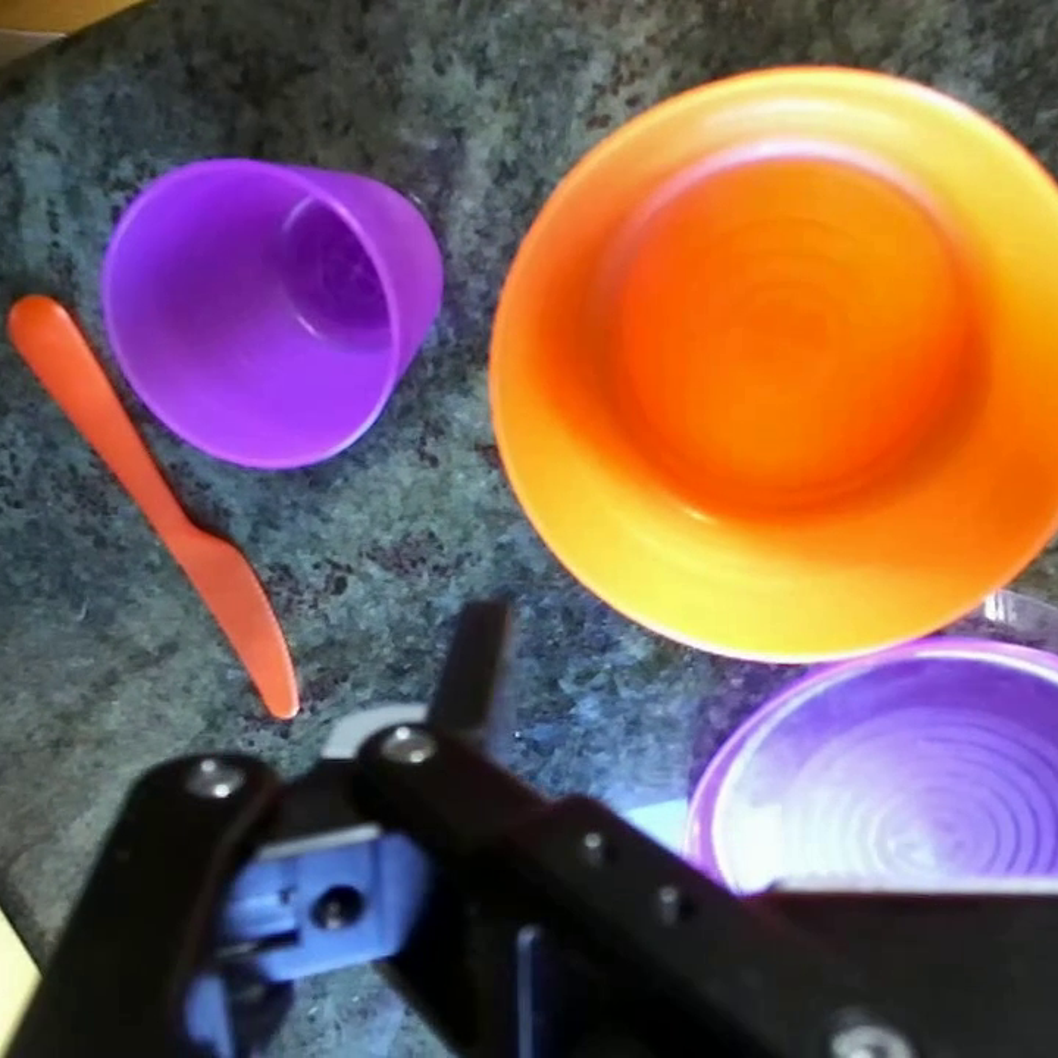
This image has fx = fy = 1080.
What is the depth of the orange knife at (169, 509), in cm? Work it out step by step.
Real size: about 16.8 cm
Opposite edges: (22, 299), (299, 695)
Size in the image = sqrt((299 - 22)^2 + (695 - 299)^2) = 483 px
Depth = focal length * real size / size in the image = 1080 * 16.8 / 483 = 37.6 cm
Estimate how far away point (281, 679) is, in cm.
40.8
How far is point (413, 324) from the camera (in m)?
0.28
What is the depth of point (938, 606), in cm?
23.5
